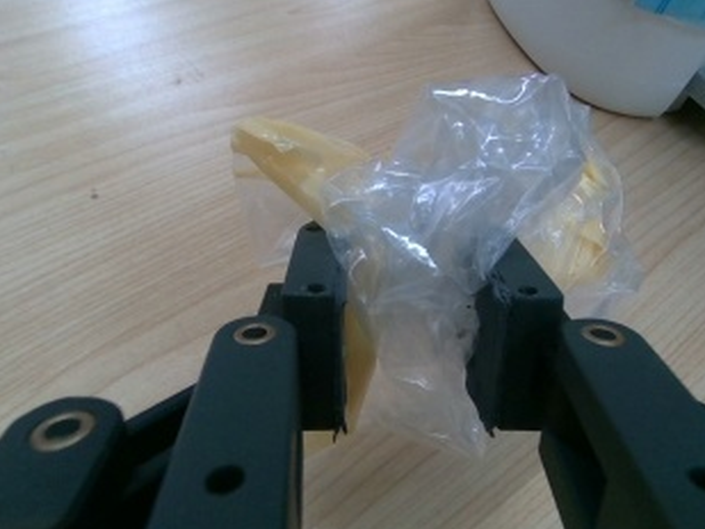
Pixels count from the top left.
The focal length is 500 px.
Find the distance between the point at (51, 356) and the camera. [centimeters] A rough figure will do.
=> 16 cm.
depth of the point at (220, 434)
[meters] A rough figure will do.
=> 0.06 m.
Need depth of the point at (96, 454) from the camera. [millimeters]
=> 56 mm.
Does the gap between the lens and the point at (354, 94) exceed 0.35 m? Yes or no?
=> No.
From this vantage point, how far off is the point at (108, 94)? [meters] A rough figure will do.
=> 0.23 m.
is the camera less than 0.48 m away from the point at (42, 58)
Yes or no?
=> Yes.
